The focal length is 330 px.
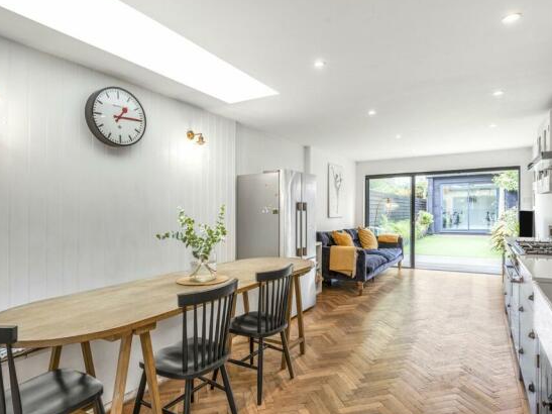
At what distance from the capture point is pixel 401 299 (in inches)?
185

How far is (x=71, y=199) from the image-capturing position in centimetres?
245

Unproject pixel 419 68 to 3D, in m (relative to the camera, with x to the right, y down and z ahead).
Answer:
(1.15, -1.10, 2.55)

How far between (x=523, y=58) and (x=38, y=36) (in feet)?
11.0

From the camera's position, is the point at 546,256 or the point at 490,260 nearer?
the point at 546,256

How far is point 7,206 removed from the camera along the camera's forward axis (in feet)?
6.99

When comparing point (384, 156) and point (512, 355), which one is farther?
point (384, 156)

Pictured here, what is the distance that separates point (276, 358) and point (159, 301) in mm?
1487

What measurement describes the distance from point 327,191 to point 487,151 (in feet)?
10.5

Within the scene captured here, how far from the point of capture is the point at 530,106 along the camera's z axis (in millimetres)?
3465

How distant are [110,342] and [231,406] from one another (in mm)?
976

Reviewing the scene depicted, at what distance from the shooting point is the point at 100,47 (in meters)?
2.29

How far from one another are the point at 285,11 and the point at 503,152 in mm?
5968

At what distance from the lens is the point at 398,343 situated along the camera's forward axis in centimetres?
316

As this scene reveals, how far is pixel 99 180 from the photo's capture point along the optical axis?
8.64 feet

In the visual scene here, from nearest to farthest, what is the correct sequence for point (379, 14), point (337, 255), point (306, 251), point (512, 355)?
point (379, 14) < point (512, 355) < point (306, 251) < point (337, 255)

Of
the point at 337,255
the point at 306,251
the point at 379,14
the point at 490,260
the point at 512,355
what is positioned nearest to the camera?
the point at 379,14

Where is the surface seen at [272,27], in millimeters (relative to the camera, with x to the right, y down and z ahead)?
(-15, -1116, 2039)

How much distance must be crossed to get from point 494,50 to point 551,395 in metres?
2.15

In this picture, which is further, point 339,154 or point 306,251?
point 339,154

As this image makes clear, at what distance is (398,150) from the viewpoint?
20.2 feet

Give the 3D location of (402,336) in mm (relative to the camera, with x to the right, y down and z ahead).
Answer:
(1318, 1351, 3332)

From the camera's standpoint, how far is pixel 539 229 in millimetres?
4657
